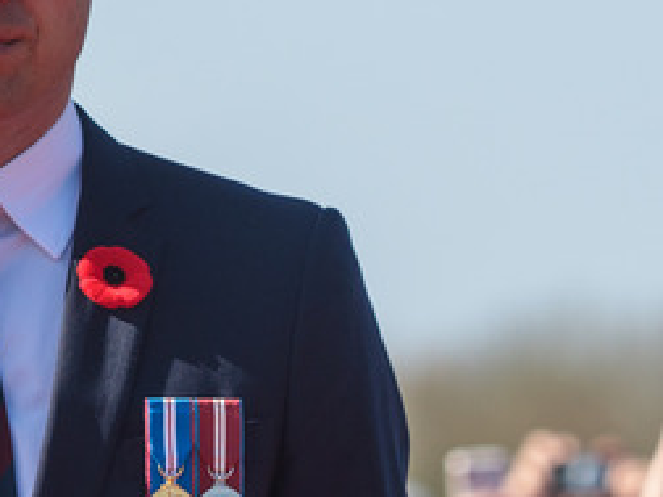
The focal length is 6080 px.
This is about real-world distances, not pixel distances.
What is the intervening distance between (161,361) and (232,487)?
0.76ft

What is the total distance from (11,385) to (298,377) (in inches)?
16.8

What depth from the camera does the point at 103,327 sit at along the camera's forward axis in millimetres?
8527

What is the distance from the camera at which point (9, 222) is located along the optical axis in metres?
8.66

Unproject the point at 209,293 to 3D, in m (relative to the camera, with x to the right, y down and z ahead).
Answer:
(-0.18, 0.06, 8.72)

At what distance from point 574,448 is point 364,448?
2369cm

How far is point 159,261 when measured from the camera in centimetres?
872

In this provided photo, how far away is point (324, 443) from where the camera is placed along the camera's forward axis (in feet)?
28.1

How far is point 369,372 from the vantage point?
872cm

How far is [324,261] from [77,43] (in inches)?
20.1

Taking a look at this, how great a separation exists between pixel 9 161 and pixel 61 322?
0.95 feet

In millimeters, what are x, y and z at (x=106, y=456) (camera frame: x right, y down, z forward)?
(-308, 285, 8348)

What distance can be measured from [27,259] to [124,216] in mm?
180

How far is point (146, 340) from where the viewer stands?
8572 mm

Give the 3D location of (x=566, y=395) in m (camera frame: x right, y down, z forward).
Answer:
(3.05, 1.91, 78.82)

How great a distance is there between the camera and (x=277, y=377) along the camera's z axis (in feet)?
28.2

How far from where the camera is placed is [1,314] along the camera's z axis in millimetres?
8564

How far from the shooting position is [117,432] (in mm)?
8394
